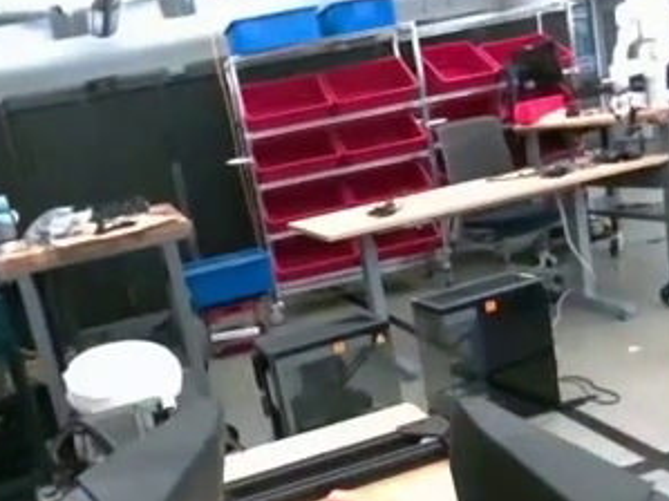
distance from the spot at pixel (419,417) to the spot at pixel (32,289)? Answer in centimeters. 213.2cm
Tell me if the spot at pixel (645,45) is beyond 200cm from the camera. yep
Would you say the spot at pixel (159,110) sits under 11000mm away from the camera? yep
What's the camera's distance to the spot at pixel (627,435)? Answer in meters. 2.494m
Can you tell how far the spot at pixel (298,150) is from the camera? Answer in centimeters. 441.8cm
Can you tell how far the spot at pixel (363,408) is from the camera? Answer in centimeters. 267.5cm
